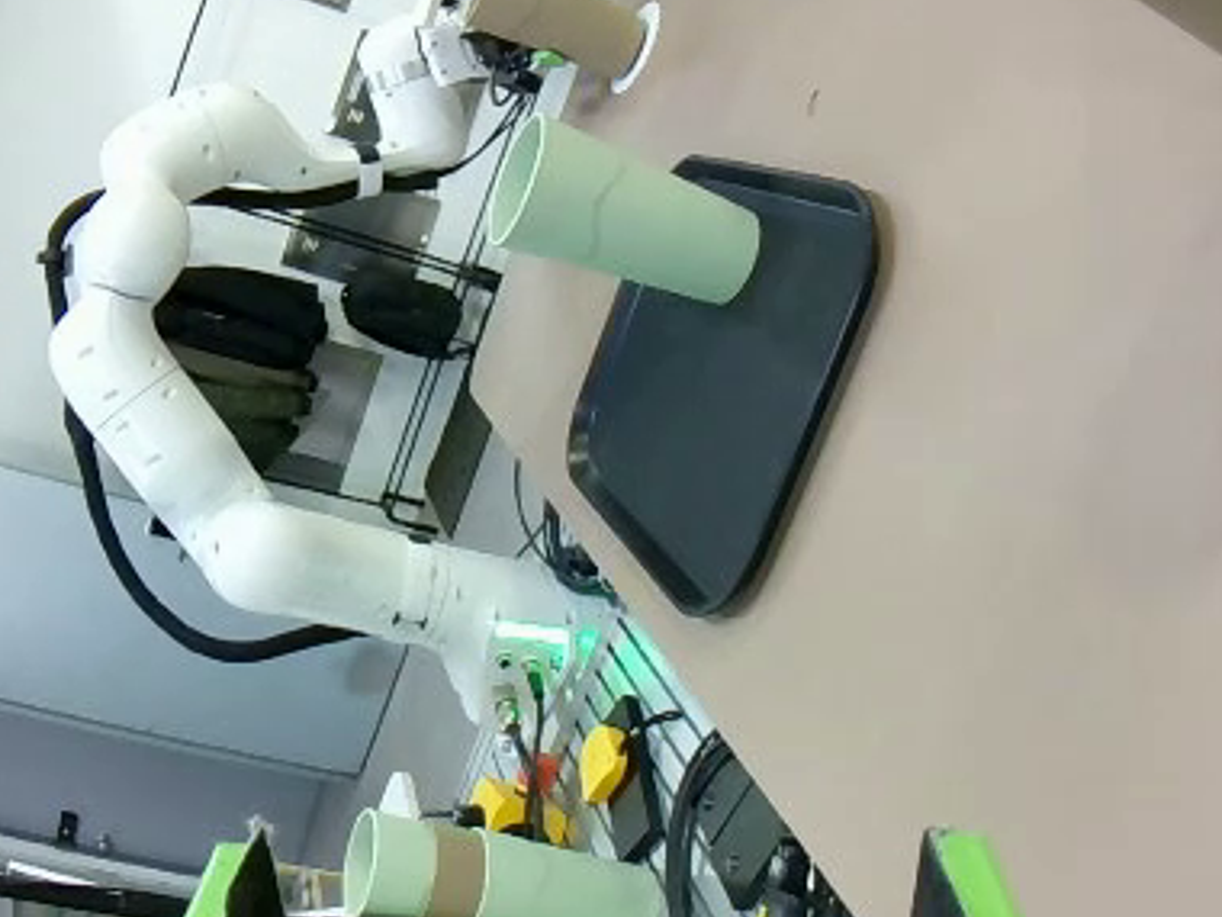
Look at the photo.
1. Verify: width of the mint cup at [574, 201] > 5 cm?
yes
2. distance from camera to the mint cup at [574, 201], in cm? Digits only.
66.5
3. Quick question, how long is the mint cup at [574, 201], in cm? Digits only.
17.5
